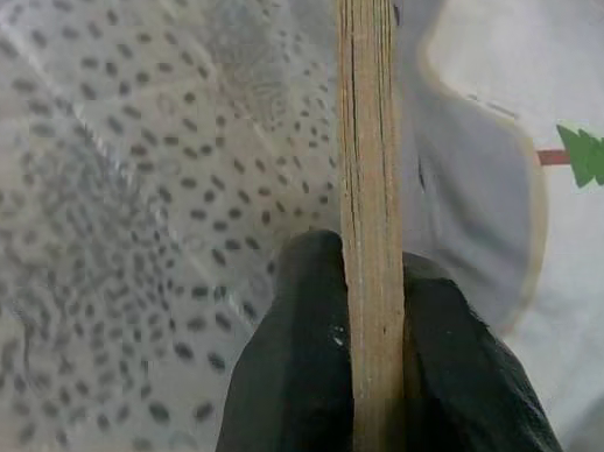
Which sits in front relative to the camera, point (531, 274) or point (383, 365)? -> point (383, 365)
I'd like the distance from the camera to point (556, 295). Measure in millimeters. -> 238
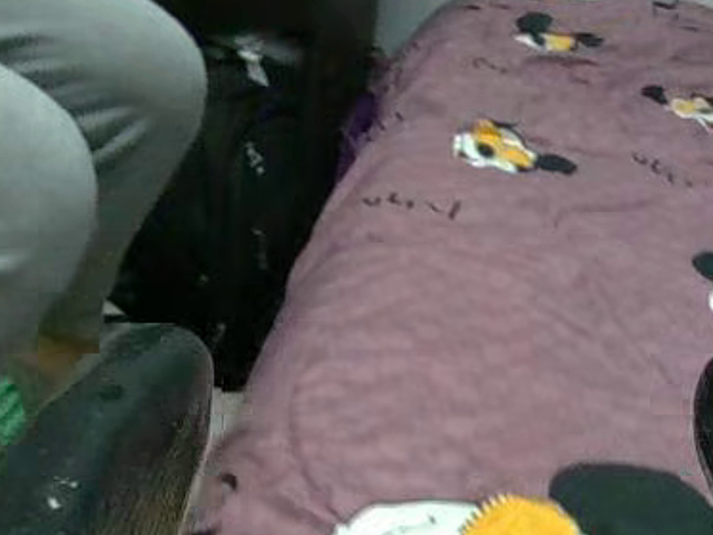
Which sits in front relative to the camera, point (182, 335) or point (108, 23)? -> point (182, 335)
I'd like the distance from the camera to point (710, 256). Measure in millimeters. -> 703
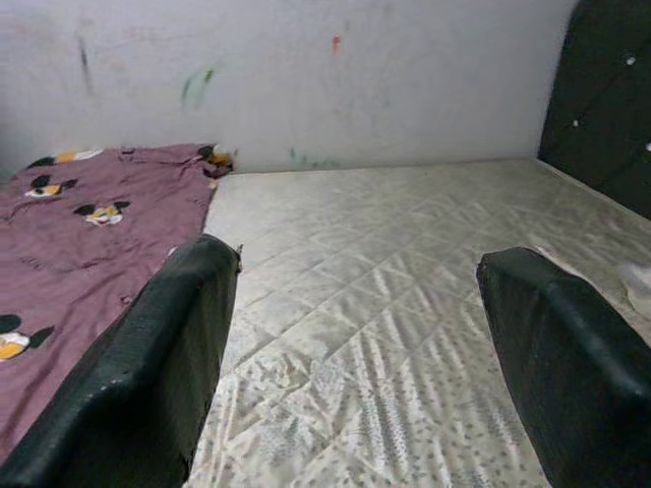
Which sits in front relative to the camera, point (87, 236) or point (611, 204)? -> point (87, 236)
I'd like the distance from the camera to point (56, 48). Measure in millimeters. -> 1163
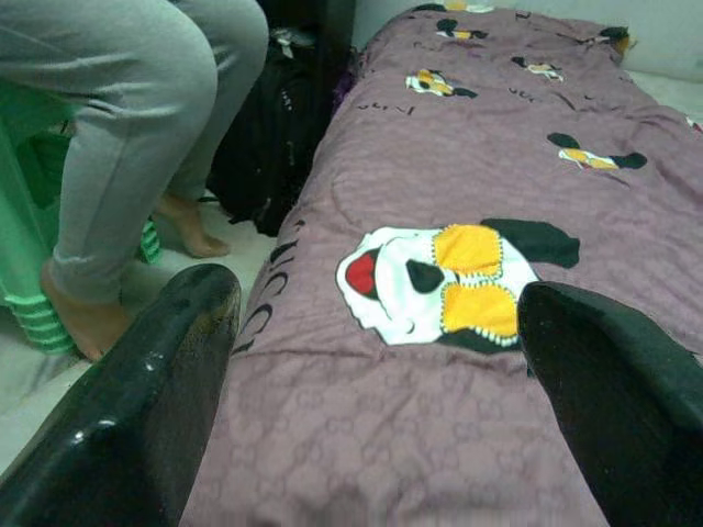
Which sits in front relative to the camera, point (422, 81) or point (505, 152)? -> point (505, 152)
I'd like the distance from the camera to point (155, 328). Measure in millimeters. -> 70
